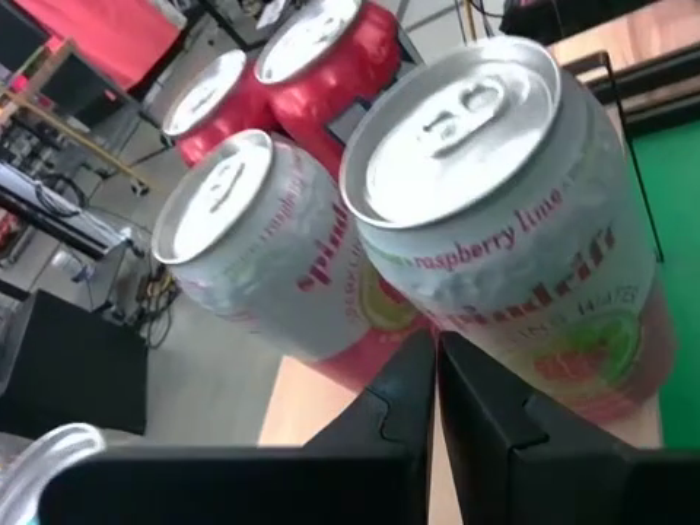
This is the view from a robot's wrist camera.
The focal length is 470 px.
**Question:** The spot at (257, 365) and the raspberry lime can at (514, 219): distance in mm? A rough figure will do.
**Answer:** Around 1862 mm

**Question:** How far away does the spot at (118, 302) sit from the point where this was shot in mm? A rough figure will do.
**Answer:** Around 2893 mm

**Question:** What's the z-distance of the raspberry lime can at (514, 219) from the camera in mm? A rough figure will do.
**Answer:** Around 90 mm

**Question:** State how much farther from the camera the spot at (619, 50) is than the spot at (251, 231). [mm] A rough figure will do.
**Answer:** Around 308 mm

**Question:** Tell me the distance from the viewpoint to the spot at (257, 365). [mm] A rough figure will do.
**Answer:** Around 1865 mm

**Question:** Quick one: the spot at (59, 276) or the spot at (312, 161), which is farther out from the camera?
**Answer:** The spot at (59, 276)

